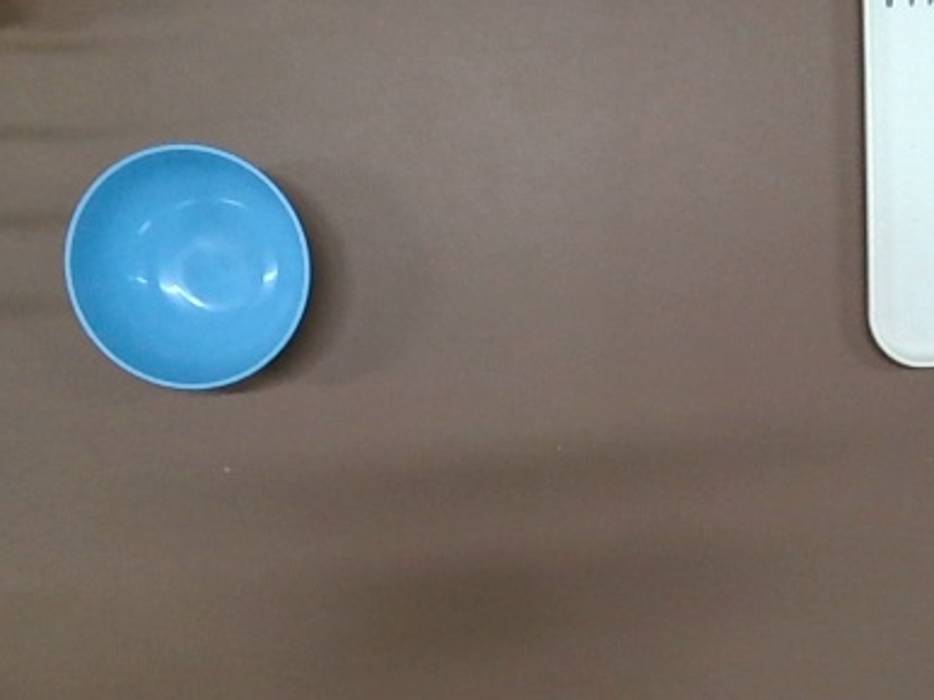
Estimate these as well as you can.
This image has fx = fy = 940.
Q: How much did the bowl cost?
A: I can't tell the bowl's price from the photo.
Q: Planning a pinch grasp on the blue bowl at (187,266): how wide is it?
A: 13.3 centimeters
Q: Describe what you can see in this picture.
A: A round, empty blue bowl sits on a brown surface, with part of a white object with a rounded corner showing at the right edge.
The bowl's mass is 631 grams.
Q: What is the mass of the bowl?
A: The bowl's mass is 631 grams.
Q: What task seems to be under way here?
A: No clear task can be seen, as nothing is being held or moved in view.
